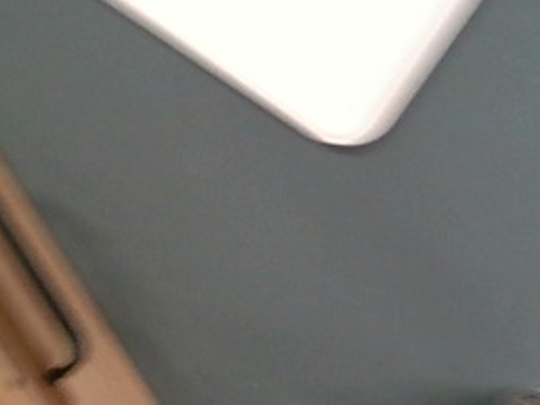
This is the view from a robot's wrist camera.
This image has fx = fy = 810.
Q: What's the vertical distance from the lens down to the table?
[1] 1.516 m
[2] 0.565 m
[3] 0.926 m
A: 2
